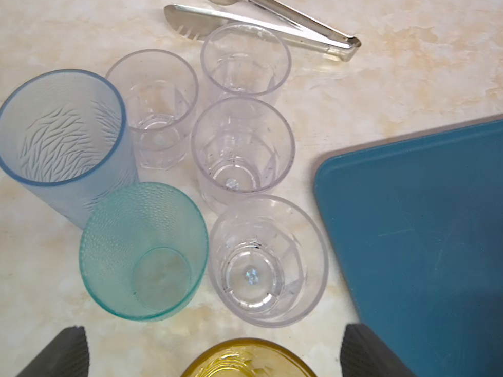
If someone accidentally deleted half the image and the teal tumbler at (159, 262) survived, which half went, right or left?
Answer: right
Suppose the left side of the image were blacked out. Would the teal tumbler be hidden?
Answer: yes
